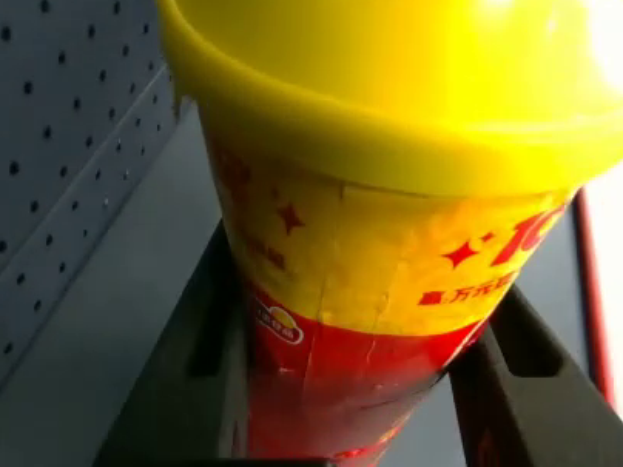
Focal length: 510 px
Is the gap between the camera and the point at 63,261 smaller than 20 centimetres?
=> No
how far between the point at 62,134 and the point at 147,139
(Unit: centimetres) Just the number.
=> 9.0
Between the point at 62,134 and the point at 147,139, which is at greater depth?
=> point at 147,139
For this image, determine the depth of the point at 28,221. (Unit: centimetres) Just the number.
=> 24.5
Depth reading at the point at 42,409, in centimetres? Just the number.
=> 24.0
How far is the point at 80,187 from me, looking through this camera, in centimetres? Just the number.
=> 28.4
Let me know the depth of the point at 381,386. (Unit: centimetres) Just the number.
=> 8.4
Kindly provide the distance between the point at 381,386 and the point at 80,187. (Unit: centimetres) Just the number.
=> 25.1
